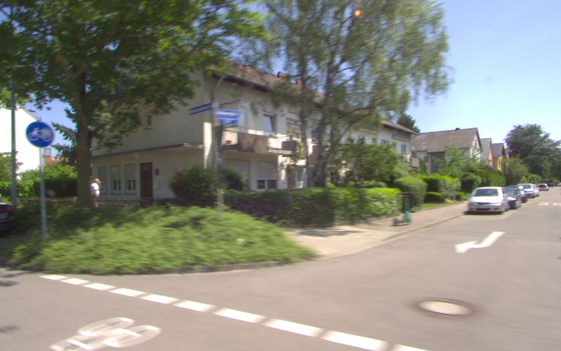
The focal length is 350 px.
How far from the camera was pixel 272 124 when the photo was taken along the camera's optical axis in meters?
21.5

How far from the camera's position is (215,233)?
25.6 feet

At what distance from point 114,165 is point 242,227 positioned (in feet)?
56.8

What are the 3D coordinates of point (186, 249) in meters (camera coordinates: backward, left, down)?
(-7.08, 1.92, 1.45)

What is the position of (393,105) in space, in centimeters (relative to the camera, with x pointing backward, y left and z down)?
(-1297, -406, -240)

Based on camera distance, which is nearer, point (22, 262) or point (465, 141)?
point (22, 262)

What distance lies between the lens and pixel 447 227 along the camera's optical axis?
14159 millimetres

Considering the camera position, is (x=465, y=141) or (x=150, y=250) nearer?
(x=150, y=250)

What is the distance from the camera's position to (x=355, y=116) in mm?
14413

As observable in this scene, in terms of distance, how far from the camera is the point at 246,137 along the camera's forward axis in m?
17.3

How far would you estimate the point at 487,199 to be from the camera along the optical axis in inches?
764

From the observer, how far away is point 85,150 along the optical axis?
10.9m

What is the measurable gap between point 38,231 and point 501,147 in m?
92.4

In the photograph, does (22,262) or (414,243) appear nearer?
(22,262)

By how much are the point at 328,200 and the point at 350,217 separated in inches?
58.2

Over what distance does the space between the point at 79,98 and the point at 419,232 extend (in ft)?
38.6

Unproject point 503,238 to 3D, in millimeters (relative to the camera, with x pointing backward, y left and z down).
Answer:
(-10879, -6691, 1831)

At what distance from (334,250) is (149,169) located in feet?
45.9

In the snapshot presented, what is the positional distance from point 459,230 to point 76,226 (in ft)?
41.5

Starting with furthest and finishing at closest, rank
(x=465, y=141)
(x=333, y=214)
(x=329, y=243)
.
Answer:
(x=465, y=141) → (x=333, y=214) → (x=329, y=243)

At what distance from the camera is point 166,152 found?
18.0m

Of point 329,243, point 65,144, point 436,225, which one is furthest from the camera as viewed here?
point 65,144

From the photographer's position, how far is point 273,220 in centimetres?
1213
